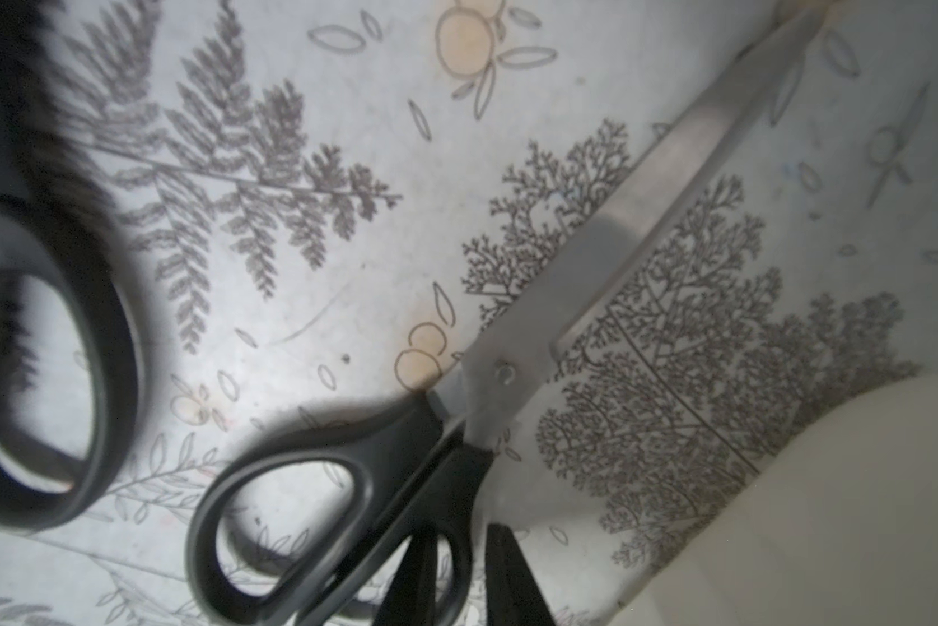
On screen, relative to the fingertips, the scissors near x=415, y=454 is higher.
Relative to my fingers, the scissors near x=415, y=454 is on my left.
